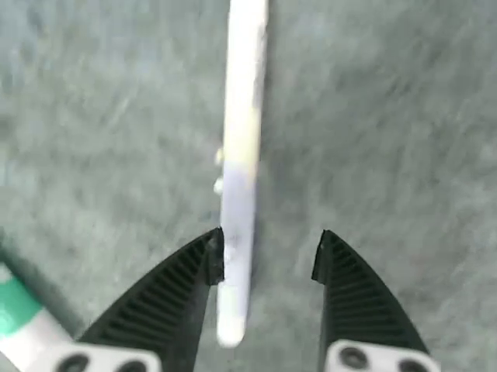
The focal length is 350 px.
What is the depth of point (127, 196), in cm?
13.4
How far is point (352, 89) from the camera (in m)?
0.126
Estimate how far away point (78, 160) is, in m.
0.129
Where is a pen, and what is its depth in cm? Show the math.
Location: (242, 116)
Endpoints: (222, 172), (256, 174)
Size in pixels = sqrt((256 - 222)^2 + (174 - 172)^2) = 34 px
Real size: about 1.2 cm
Distance = focal length * real size / size in pixels = 350 * 1.2 / 34 = 12.4 cm
